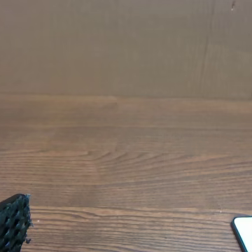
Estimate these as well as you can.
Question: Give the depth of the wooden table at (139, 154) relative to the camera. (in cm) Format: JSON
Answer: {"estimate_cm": 39.7}

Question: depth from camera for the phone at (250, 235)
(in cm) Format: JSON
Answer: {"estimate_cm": 25.1}

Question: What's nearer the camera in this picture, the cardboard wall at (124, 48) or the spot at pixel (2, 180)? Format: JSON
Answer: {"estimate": "spot at pixel (2, 180)"}

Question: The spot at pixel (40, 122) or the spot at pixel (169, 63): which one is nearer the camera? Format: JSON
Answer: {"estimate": "spot at pixel (40, 122)"}

